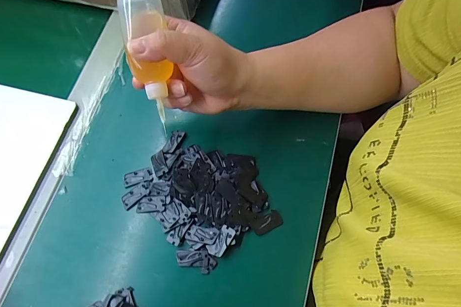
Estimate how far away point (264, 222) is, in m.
0.332
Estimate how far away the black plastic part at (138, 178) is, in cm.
35.8
